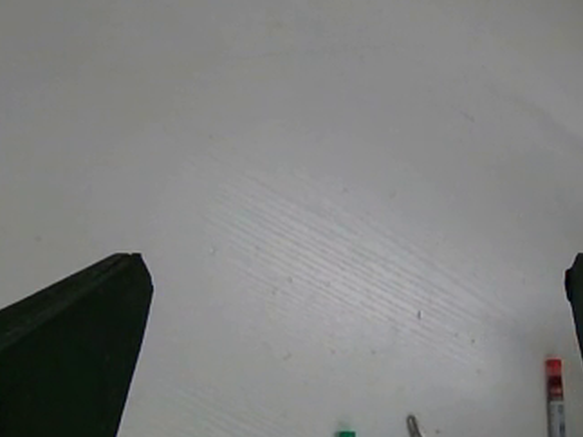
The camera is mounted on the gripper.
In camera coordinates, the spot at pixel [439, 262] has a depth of 460 millimeters.
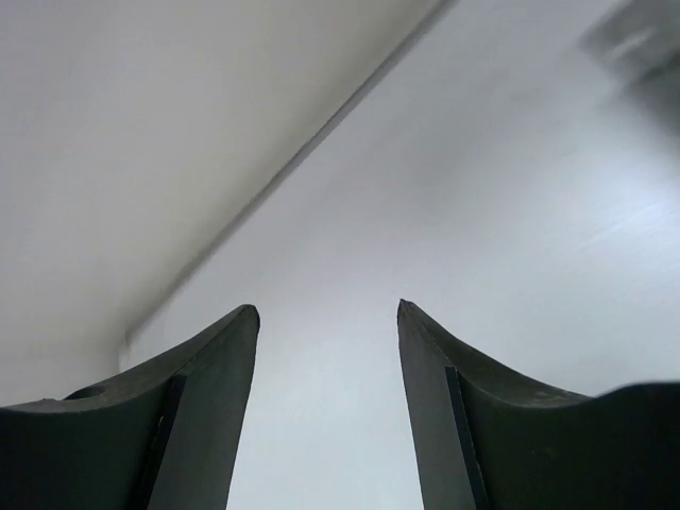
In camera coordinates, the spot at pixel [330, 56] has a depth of 414 millimeters.
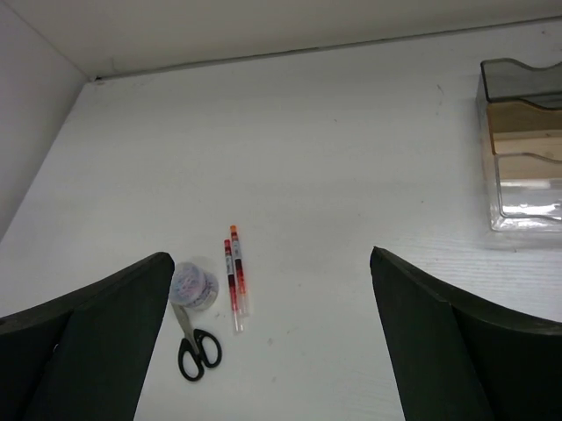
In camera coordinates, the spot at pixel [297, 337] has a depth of 443 millimeters.
